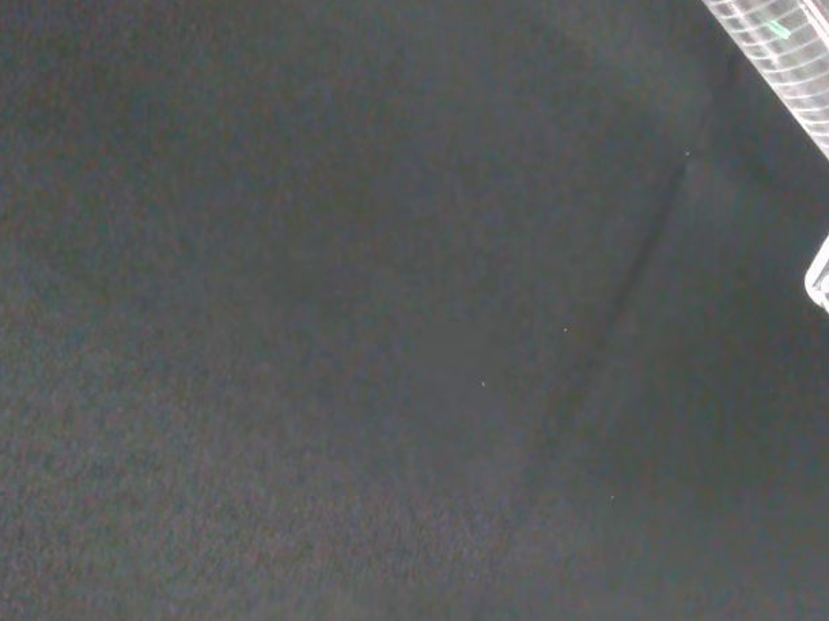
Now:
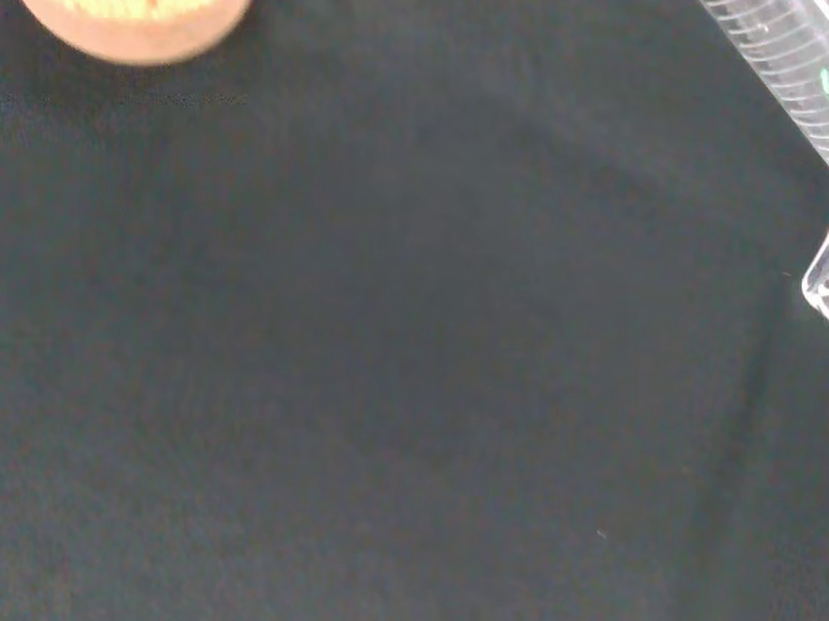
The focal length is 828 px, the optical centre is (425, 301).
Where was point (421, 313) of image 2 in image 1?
[336, 160]
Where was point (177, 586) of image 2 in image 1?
[68, 418]
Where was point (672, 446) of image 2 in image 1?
[557, 307]
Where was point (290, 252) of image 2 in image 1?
[198, 78]
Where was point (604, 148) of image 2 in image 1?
[536, 0]
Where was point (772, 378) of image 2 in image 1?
[654, 250]
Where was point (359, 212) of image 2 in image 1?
[277, 41]
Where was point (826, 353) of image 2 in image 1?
[705, 230]
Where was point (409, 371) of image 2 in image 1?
[318, 219]
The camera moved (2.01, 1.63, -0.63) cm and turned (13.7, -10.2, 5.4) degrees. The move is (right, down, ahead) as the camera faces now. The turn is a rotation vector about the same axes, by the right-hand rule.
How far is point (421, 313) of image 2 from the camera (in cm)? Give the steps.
In image 1: (336, 160)
Lens distortion: small
Without the rotation = (336, 160) rotated by (-13.7, 10.2, -5.4) degrees = (481, 362)
Shift in x = 481 − 421 = 60 px
Pixels from centre = 481 − 425 = 56 px
Depth = (focal length × move right − pixels from centre × move ahead) ÷ shift = (828 × 2.01 − 56 × (-0.63)) ÷ 60 = (1664.28 − (-35.28)) ÷ 60 = 1699.56 ÷ 60 = 28.3 cm
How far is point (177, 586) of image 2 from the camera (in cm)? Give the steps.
In image 1: (68, 418)
Lens distortion: small
Without the rotation = (68, 418) rotated by (-13.7, 10.2, -5.4) degrees = (236, 645)
Shift in x = 236 − 177 = 59 px
Pixels from centre = 236 − 425 = -189 px
Depth = (focal length × move right − pixels from centre × move ahead) ÷ shift = (828 × 2.01 − (-189) × (-0.63)) ÷ 59 = (1664.28 − 119.07) ÷ 59 = 1545.21 ÷ 59 = 26.2 cm
